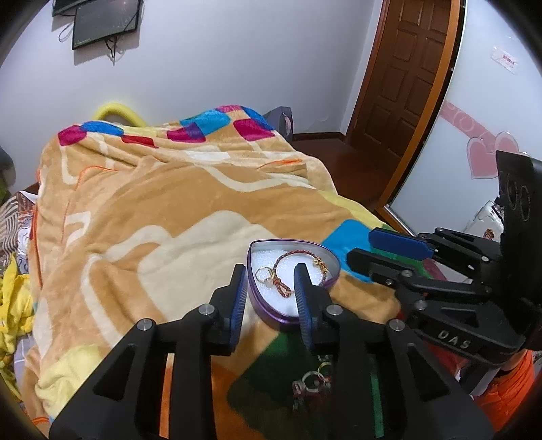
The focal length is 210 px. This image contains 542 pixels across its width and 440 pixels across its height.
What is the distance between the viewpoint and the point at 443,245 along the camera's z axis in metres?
0.124

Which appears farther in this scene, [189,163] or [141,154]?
[141,154]

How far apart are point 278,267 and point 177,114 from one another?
1309mm

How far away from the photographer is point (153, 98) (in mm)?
962

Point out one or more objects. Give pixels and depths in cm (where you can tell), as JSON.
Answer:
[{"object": "purple heart-shaped tin", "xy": [257, 298], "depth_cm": 17.9}, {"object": "red braided bracelet", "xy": [295, 253]}, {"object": "tan patterned blanket", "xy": [169, 210], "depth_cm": 25.3}, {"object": "small silver ring", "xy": [262, 272]}, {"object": "wooden door", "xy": [407, 78], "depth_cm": 117.0}, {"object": "white wardrobe", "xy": [457, 176]}]

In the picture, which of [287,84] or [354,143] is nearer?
[287,84]

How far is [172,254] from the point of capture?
0.228 meters

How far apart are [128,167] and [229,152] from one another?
28.1cm

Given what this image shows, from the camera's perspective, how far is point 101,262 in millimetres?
185

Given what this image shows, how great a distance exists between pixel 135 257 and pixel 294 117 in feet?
5.737

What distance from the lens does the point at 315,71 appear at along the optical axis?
54.49 inches

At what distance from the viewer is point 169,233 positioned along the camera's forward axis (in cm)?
23.9

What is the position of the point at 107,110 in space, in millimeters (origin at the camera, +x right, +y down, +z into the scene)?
(-944, -621, 797)

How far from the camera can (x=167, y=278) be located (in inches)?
8.08

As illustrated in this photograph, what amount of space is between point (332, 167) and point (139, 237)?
161.9 centimetres

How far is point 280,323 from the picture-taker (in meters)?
0.173

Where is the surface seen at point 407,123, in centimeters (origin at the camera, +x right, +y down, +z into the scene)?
(115.7, -80.7, 135.2)

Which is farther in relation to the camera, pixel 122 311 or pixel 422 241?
pixel 122 311
